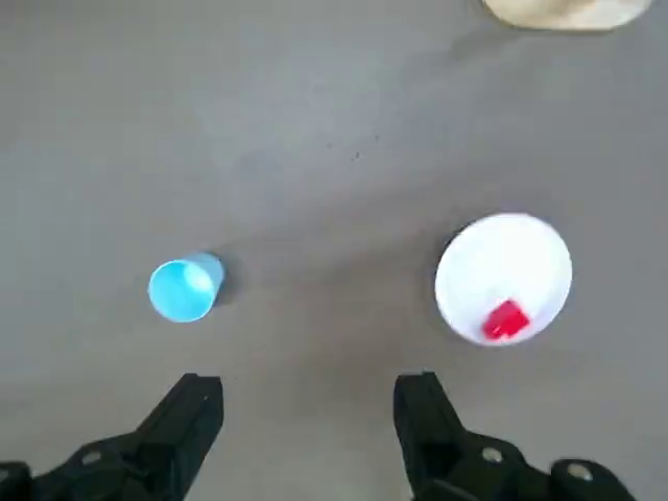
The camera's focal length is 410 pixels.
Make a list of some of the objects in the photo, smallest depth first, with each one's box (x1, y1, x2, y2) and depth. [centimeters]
- blue cup: [148, 253, 225, 323], 51.8 cm
- red block: [482, 300, 530, 340], 54.2 cm
- white bowl: [435, 213, 572, 345], 54.5 cm

